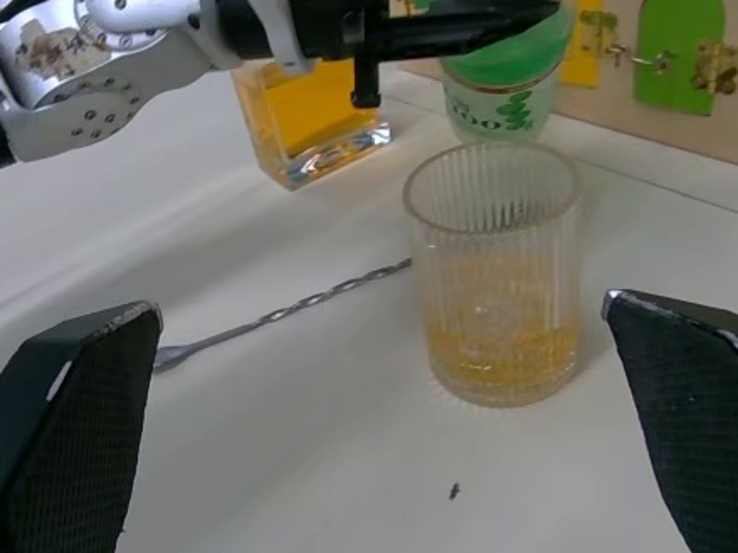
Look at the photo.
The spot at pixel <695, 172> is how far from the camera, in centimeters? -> ~39.1 cm
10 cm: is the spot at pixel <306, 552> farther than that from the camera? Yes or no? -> yes
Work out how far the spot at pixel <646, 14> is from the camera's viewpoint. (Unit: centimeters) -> ~37.9 cm
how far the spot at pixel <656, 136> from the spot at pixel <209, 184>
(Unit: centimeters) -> ~30.8 cm
